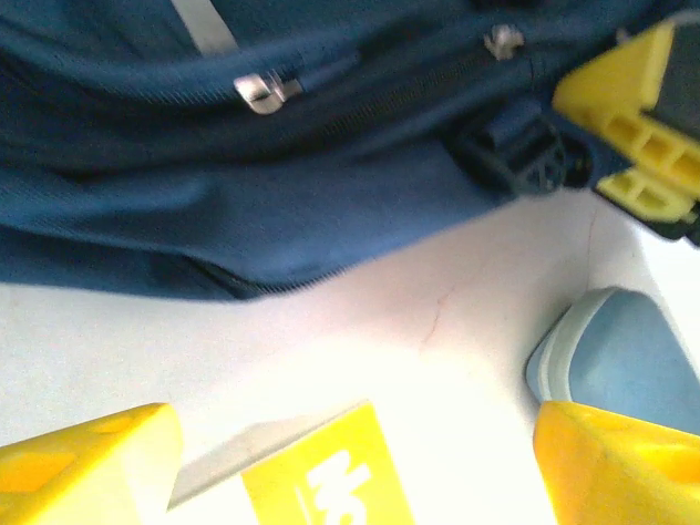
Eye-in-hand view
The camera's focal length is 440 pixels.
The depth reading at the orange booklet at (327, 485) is 17.8 centimeters.
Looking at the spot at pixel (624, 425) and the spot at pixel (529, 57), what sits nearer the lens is the spot at pixel (624, 425).
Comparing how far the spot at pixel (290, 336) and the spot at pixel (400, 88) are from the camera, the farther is the spot at pixel (290, 336).
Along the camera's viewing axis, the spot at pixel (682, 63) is 13.8 centimeters out.
